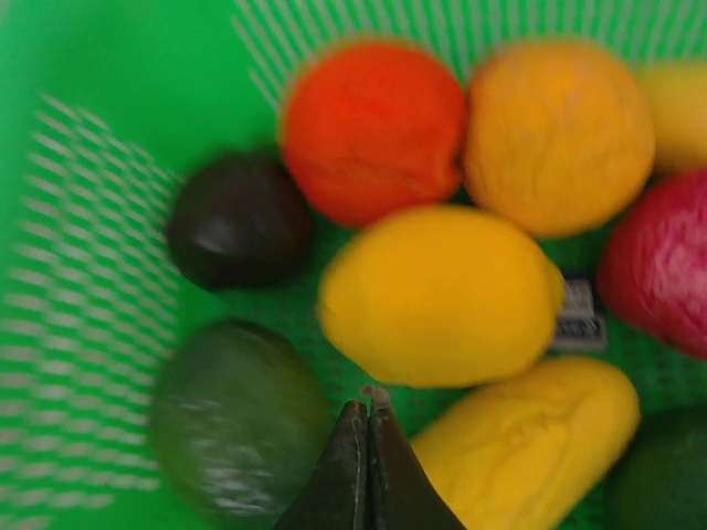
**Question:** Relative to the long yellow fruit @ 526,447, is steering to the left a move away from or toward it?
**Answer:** Away from.

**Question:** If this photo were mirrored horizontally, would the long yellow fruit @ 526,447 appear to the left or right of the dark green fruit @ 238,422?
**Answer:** Left.

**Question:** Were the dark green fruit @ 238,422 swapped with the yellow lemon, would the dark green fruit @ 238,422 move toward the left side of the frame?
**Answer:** No.

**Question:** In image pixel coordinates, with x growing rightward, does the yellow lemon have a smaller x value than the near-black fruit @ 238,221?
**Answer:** No.

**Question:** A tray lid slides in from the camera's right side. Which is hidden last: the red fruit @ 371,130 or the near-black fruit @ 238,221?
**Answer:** The near-black fruit.

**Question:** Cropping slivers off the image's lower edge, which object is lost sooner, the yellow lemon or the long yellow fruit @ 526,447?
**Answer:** The long yellow fruit.

